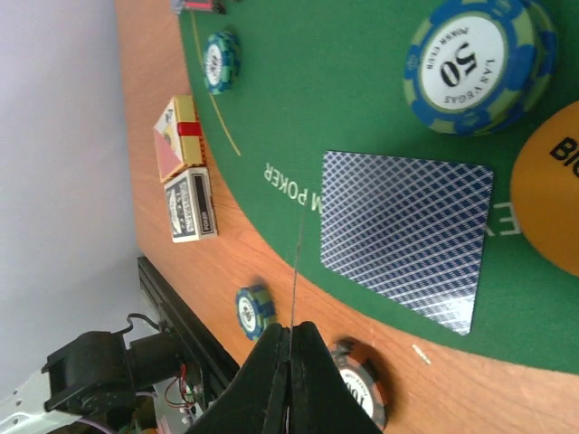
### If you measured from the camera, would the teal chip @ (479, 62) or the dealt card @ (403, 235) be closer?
The teal chip.

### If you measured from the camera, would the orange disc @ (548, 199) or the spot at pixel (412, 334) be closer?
The orange disc @ (548, 199).

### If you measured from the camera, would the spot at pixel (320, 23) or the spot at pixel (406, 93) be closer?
The spot at pixel (406, 93).

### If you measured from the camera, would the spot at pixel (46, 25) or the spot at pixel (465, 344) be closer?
The spot at pixel (465, 344).

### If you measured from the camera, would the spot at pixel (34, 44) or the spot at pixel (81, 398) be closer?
The spot at pixel (81, 398).

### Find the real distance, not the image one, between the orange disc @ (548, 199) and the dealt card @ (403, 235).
2.2 inches.

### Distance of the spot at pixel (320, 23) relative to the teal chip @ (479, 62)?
3.8 inches.

